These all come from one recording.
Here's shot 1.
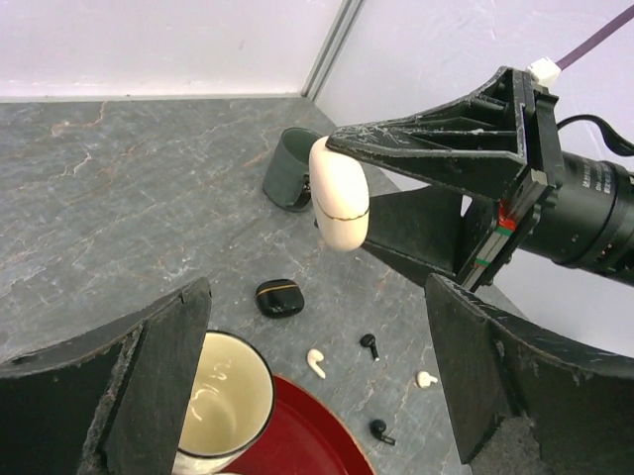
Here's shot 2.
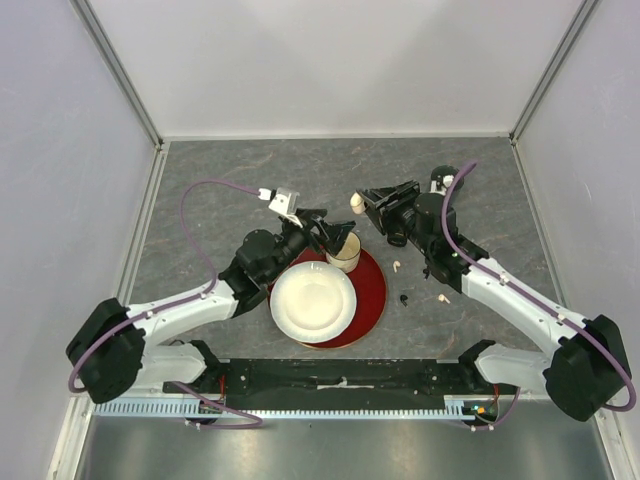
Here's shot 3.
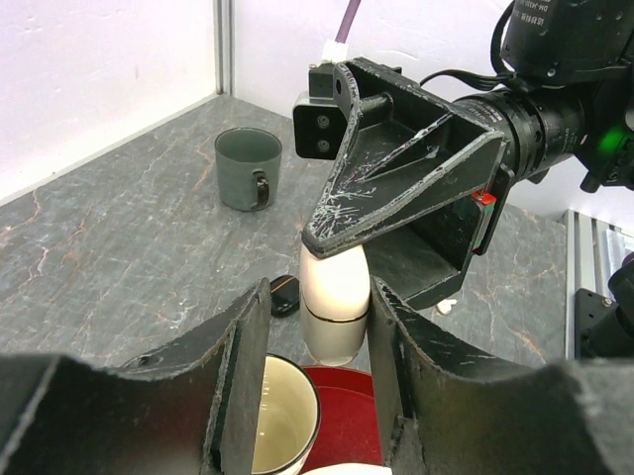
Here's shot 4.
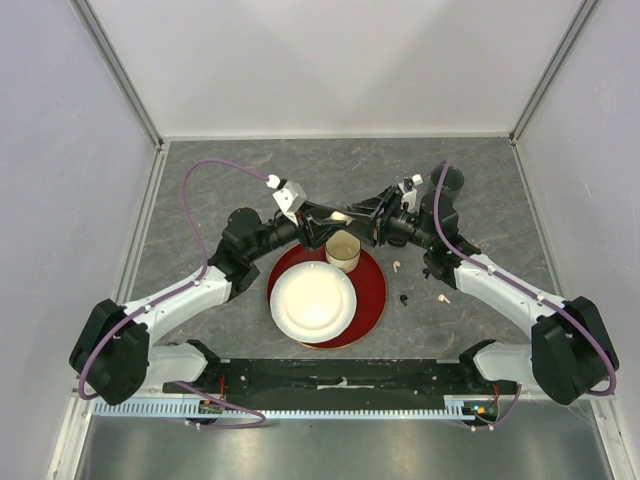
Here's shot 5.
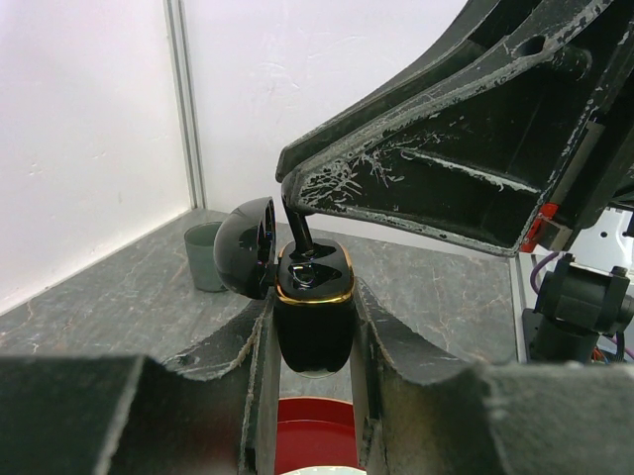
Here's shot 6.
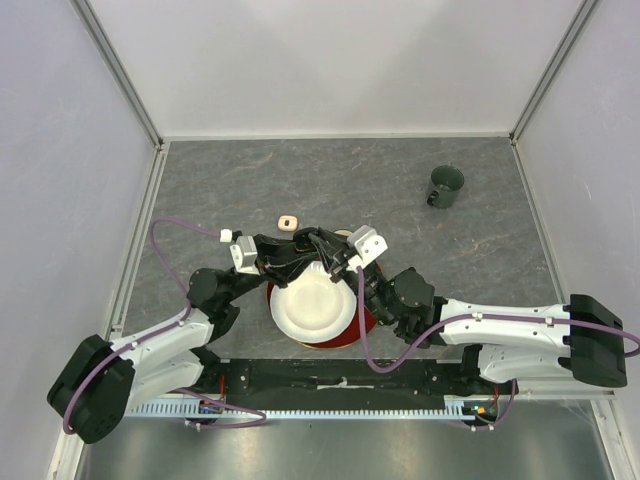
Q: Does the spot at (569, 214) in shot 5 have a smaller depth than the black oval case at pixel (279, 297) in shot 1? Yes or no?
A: yes
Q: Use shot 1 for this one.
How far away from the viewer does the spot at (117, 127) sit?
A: 0.517 metres
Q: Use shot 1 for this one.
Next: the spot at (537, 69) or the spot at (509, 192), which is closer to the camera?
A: the spot at (509, 192)
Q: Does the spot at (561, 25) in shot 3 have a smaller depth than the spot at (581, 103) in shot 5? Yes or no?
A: no
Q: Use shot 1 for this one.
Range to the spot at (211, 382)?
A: 0.324 metres
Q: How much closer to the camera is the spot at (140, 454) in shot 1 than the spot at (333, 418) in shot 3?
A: 0.265 metres
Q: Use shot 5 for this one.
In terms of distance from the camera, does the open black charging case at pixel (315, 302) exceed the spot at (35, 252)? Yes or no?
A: no
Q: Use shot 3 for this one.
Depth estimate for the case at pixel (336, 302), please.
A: 0.122 metres
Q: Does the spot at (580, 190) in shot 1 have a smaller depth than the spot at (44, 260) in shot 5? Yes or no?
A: yes
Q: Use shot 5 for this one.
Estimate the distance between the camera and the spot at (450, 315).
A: 0.581 metres
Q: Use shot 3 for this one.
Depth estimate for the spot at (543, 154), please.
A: 0.211 metres
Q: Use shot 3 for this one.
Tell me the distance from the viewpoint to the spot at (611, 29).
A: 0.181 metres
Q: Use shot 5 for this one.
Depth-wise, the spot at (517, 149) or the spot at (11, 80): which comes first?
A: the spot at (517, 149)
